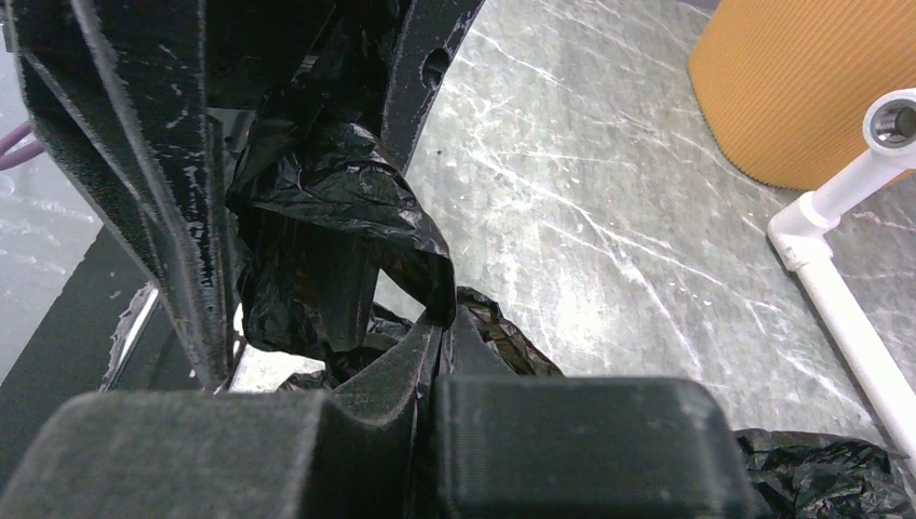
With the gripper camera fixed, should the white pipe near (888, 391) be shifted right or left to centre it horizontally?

Left

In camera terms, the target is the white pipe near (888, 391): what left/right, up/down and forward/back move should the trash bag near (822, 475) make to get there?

113mm to the right; 19mm up; 86mm forward

